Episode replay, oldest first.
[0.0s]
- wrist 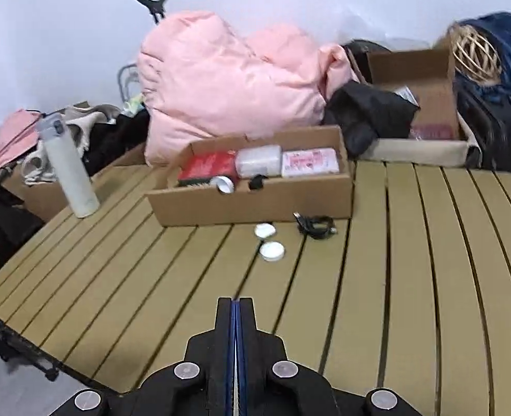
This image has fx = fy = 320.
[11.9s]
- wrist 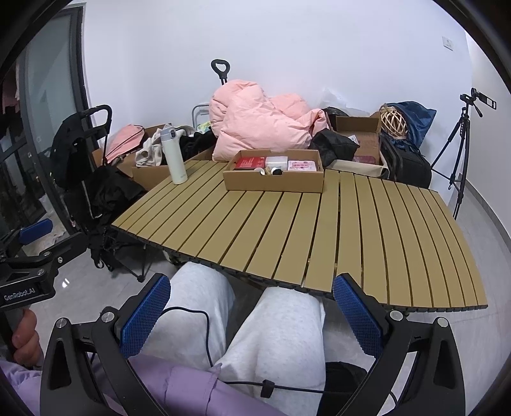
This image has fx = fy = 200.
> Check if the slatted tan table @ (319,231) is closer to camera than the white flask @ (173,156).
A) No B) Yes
B
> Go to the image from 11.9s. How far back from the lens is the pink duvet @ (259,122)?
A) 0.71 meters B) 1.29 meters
A
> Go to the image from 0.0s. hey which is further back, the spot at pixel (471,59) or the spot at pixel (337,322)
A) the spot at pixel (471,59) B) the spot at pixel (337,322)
A
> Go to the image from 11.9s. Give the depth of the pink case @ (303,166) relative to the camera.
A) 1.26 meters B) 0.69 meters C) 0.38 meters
B
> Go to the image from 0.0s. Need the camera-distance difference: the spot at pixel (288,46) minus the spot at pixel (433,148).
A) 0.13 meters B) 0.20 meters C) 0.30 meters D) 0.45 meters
C
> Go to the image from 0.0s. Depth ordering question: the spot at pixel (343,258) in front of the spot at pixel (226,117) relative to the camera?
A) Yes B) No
A
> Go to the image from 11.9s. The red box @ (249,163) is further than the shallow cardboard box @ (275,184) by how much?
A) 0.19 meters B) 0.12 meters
B
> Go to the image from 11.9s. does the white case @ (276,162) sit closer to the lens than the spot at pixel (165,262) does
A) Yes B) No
A
